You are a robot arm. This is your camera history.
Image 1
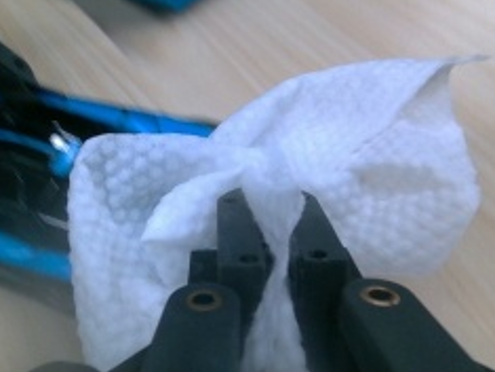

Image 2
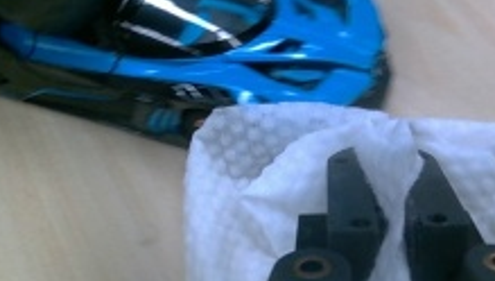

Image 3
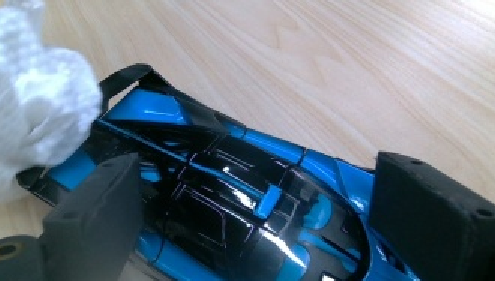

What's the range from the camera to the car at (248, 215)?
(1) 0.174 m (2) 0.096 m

2

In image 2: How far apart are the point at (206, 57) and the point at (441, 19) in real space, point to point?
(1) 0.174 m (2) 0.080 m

2

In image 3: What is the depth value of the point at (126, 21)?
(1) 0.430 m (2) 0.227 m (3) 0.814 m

2

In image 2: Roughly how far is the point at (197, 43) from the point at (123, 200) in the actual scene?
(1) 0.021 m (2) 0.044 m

2

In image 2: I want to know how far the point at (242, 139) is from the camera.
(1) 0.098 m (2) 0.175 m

1

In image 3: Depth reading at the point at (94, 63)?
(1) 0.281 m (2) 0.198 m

2

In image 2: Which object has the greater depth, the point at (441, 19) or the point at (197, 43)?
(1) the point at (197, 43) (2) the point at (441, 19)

2

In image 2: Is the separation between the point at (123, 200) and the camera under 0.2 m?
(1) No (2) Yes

2

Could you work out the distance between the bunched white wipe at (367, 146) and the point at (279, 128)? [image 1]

0.020 m

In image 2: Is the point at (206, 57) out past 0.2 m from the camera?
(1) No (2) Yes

1

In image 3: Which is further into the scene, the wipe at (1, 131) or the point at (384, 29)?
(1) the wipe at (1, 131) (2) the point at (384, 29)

2

